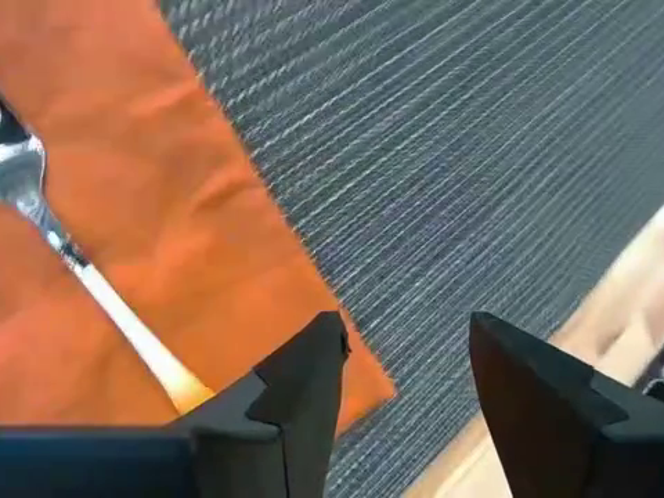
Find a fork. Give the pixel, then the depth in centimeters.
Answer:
(103, 289), 17.2 centimeters

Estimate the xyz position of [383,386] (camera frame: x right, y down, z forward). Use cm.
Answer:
(2.8, 7.4, 23.8)

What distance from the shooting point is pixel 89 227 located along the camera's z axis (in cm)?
16.9

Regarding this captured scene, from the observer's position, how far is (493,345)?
3.36 inches

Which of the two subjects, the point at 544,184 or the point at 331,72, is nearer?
the point at 331,72

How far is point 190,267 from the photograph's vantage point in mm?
185

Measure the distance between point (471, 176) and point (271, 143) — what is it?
4.41 inches

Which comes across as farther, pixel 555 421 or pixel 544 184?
pixel 544 184

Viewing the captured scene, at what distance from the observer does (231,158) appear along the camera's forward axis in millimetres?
187

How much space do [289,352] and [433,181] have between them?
0.171 m

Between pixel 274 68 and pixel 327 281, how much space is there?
0.096 metres

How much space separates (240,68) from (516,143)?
158mm

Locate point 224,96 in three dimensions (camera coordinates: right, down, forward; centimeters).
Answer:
(-4.3, -6.1, 18.3)

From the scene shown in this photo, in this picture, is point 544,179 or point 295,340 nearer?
point 295,340

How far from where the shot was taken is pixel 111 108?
164 mm

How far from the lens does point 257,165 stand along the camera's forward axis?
192mm

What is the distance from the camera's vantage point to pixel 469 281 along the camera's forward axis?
0.252 m

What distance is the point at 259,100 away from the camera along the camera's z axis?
18.9cm
